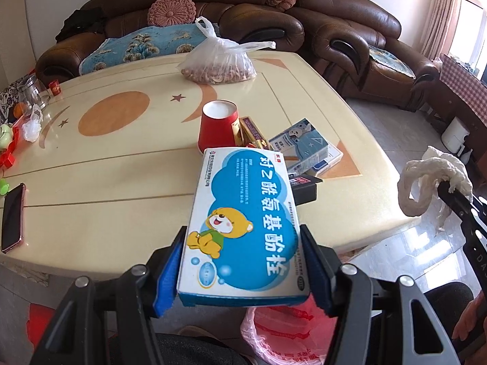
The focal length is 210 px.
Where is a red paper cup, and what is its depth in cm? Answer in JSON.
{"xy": [219, 124], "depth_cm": 29.7}
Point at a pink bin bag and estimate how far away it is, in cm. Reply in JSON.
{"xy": [289, 337], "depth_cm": 49.7}
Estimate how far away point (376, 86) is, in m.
1.29
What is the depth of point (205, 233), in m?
0.10
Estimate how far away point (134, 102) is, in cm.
46.3
